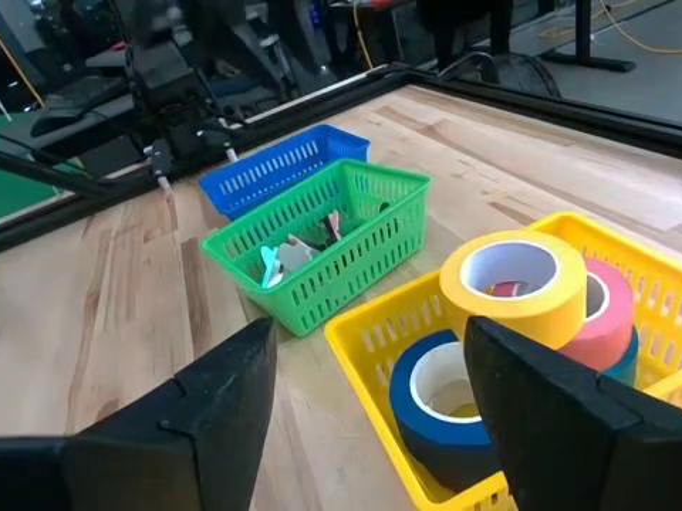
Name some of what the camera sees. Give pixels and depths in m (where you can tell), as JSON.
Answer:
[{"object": "yellow roll", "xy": [513, 288]}, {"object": "pink roll", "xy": [603, 320], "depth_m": 0.198}, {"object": "blue roll", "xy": [439, 398], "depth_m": 0.207}]

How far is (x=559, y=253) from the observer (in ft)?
0.663

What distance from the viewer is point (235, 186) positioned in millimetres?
492

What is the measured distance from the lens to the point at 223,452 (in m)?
0.070

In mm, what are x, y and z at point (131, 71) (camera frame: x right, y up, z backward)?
(-279, 245, -605)

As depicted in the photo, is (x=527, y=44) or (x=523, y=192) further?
(x=527, y=44)

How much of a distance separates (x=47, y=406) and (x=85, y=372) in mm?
34

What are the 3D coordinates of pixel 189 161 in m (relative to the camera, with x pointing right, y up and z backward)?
(-0.226, 0.141, -0.683)

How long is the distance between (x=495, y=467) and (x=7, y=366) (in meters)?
0.418

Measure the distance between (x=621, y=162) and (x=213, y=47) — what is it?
0.348m

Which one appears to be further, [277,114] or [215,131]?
[277,114]

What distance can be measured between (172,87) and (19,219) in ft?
1.072

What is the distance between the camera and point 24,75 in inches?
115.61

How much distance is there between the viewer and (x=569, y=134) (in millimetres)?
457

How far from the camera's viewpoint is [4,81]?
2.926 metres

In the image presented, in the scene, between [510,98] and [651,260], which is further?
[510,98]

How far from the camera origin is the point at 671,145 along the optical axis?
1.239 ft

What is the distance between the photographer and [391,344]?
252 millimetres
